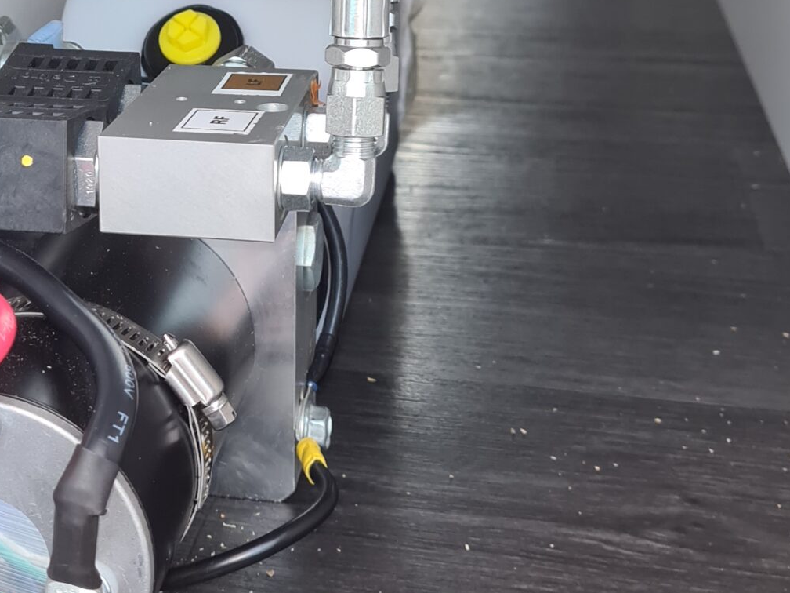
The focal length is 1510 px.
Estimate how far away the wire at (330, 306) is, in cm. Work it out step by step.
Opposite edges: (329, 205), (319, 385)
Actual size ≈ 6.0 cm
Size in pixels = √((329 - 319)² + (385 - 205)²) = 180 px
Distance = focal length · actual size / size in pixels = 1510 · 6.0 / 180 = 50.3 cm
